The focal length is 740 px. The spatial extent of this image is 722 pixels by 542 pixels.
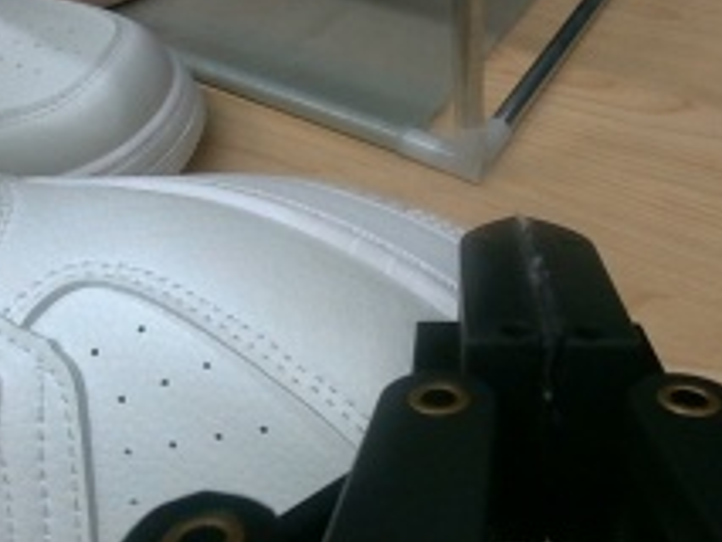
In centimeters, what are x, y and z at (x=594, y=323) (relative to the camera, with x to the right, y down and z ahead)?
(2.7, 0.6, 8.3)

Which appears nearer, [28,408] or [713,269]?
[28,408]

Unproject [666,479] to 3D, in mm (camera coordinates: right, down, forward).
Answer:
(27, 19, 64)

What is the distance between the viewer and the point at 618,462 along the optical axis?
0.254 ft

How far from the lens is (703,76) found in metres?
0.289

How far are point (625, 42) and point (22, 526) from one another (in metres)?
0.292

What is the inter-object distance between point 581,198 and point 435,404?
7.91 inches

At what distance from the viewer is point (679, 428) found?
0.067 m

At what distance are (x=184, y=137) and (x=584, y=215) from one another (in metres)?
0.146

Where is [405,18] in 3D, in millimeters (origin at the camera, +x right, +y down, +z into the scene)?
(21, -116, 334)

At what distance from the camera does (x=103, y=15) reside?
10.68 inches

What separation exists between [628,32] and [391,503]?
30.3 cm

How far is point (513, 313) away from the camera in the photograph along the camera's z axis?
0.086 meters

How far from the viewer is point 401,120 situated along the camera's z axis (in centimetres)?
29.2

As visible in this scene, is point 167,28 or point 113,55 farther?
point 167,28

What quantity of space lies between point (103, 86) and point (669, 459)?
0.227m

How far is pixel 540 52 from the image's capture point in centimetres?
30.9

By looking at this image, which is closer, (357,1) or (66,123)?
(66,123)

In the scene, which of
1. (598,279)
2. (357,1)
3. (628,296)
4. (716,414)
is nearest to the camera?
(716,414)

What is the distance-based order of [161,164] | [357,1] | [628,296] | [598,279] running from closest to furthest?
1. [598,279]
2. [628,296]
3. [161,164]
4. [357,1]

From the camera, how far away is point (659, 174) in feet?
0.856

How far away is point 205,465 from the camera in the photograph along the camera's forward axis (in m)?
0.103

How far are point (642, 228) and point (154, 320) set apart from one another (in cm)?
18.8
